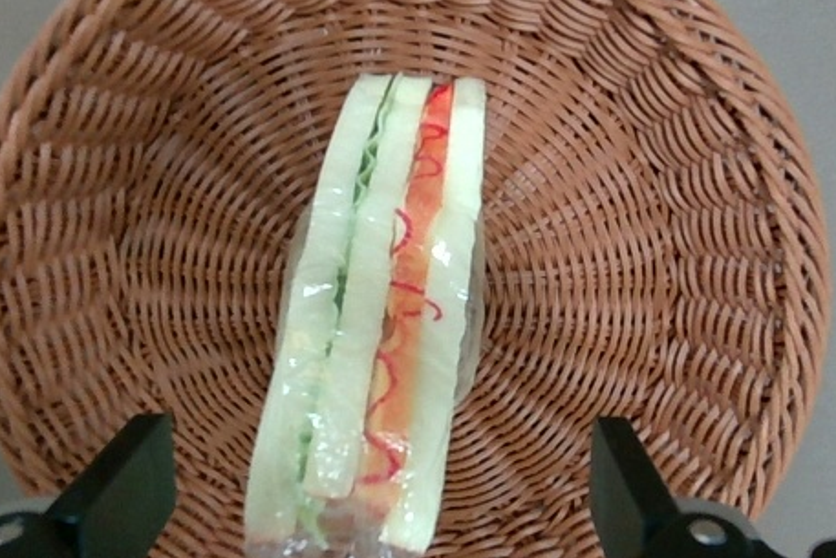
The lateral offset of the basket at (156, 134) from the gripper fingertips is 9.5 cm left.
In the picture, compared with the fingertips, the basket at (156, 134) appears higher.
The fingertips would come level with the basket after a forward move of 11.8 cm.
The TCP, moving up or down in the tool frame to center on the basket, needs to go 5.9 cm up.
